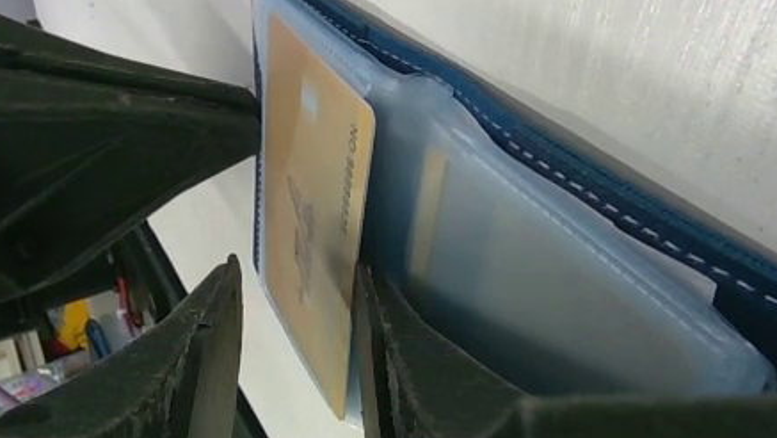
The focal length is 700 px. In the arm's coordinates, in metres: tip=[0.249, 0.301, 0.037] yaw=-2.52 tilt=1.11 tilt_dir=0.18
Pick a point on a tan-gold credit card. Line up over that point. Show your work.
Tan-gold credit card: at (319, 125)
Where the gripper would land: (333, 268)
Offset right in the picture ≈ -0.007 m
Offset up in the picture ≈ 0.031 m
Picture right, in the arm's axes = (cos(yaw), sin(yaw)) = (cos(-2.52), sin(-2.52)) = (-0.813, -0.582)
Picture up, in the arm's axes = (-sin(yaw), cos(yaw)) = (0.582, -0.813)
Move = offset right × picture right + offset up × picture up = -0.007 × (-0.813, -0.582) + 0.031 × (0.582, -0.813) = (0.024, -0.021) m
Target = tip + move = (0.249, 0.301) + (0.024, -0.021) = (0.273, 0.280) m
Length of the move = √(0.024² + (-0.021)²) = 0.032 m
Already lined up (within 0.02 m)? 0.032 ≥ 0.02, so no
